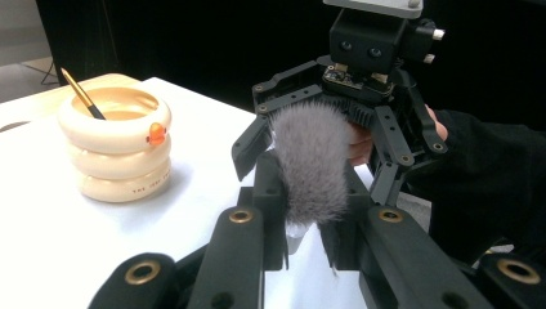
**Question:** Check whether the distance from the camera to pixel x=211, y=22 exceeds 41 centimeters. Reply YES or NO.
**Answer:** YES

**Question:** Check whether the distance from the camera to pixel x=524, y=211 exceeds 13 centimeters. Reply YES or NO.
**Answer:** YES

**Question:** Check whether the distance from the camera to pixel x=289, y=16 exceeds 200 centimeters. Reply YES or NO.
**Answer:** NO

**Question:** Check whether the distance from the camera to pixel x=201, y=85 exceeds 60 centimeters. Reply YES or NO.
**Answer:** YES

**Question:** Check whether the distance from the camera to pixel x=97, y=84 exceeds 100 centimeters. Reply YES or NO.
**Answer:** NO

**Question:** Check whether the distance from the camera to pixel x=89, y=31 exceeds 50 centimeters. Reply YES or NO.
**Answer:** YES

